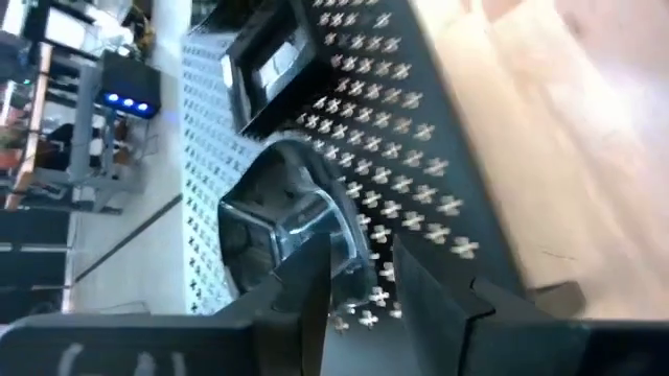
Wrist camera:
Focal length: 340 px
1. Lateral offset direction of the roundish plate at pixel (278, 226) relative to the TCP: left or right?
Left
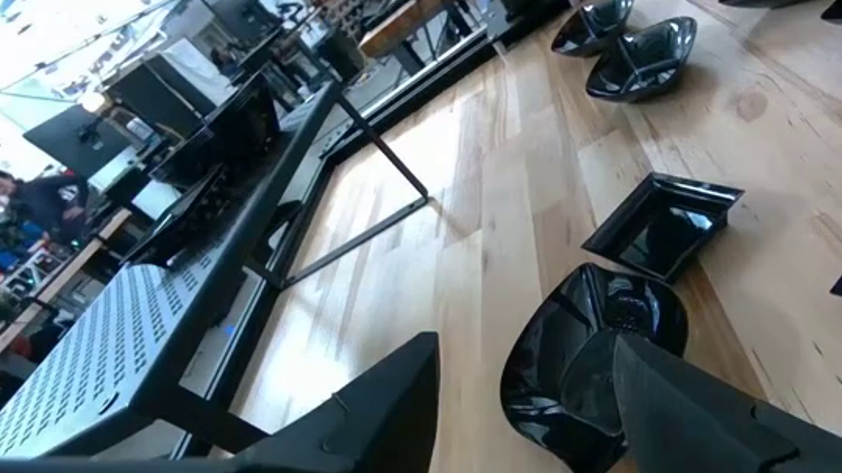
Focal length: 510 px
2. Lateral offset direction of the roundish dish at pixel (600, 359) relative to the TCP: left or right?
Right
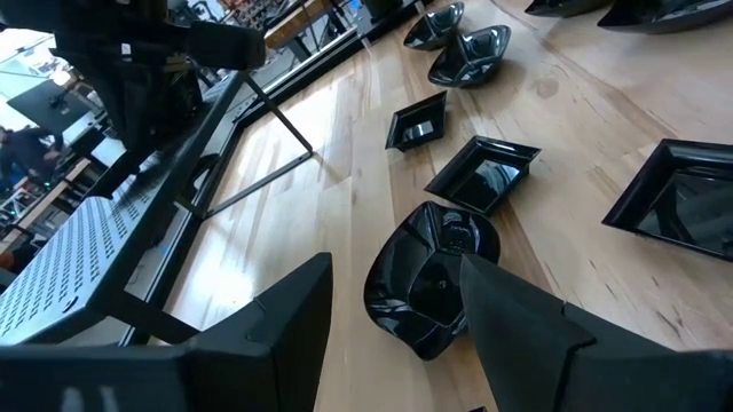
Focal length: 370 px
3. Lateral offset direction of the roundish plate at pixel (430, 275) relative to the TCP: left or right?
Right
